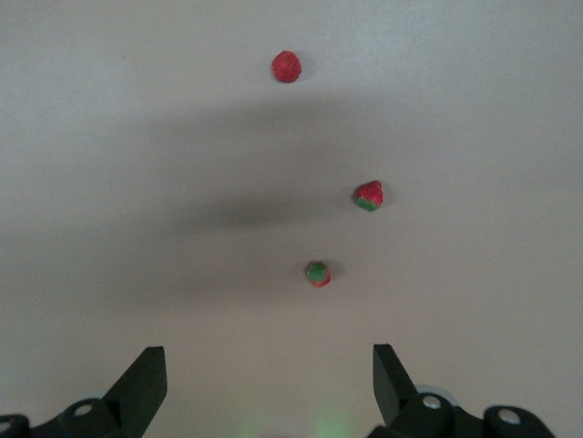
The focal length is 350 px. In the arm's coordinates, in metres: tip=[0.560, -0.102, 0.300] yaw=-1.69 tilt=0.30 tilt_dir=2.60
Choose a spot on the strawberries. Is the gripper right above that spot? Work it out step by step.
Strawberries: at (317, 273)
Where the gripper would land: (313, 176)
Gap right in the image ≈ 0.010 m
Gap up in the image ≈ -0.132 m
Image right, in the arm's axes = (cos(yaw), sin(yaw)) = (cos(-1.69), sin(-1.69)) = (-0.119, -0.993)
Image up, in the arm's axes = (-sin(yaw), cos(yaw)) = (0.993, -0.119)
Move = gap right × image right + gap up × image up = 0.010 × (-0.119, -0.993) + (-0.132) × (0.993, -0.119) = (-0.132, 0.006) m
New position = tip + move = (0.560, -0.102) + (-0.132, 0.006) = (0.428, -0.096) m
Length of the move = √((-0.132)² + 0.006²) = 0.132 m
Lined up (within 0.02 m)? 0.132 ≥ 0.02, so no
